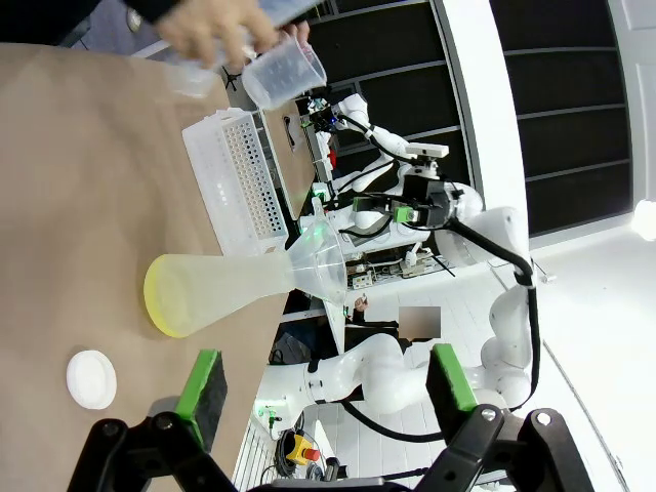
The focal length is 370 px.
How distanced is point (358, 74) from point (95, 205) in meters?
4.106

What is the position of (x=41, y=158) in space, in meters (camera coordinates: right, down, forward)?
(-0.258, -0.086, 0.258)

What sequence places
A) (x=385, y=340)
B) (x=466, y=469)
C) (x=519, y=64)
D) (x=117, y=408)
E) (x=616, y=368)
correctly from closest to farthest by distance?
(x=466, y=469)
(x=117, y=408)
(x=385, y=340)
(x=616, y=368)
(x=519, y=64)

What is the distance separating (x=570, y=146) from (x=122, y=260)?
5.216 metres

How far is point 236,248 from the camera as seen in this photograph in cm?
62.5

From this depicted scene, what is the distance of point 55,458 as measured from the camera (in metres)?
0.200

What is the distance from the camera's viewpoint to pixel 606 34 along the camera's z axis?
3.269 meters

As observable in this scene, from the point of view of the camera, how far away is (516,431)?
94mm

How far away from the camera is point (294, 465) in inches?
39.04

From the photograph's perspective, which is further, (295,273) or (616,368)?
(616,368)

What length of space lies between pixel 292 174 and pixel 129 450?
199.5 centimetres

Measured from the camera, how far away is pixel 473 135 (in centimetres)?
396.4

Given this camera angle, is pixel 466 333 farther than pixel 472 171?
No

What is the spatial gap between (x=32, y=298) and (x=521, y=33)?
4854mm

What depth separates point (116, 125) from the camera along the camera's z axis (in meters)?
0.385

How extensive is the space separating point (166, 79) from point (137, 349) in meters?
0.440

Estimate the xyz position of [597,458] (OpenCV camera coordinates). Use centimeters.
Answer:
(201.1, 152.8, 190.2)

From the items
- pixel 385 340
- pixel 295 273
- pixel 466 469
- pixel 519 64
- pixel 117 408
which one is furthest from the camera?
pixel 519 64

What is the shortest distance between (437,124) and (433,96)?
337 mm

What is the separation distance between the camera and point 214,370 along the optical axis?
0.124m

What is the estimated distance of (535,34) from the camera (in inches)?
133.85

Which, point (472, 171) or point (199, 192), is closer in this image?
point (199, 192)

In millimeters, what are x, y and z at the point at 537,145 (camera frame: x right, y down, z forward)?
(2668, -1361, 4021)
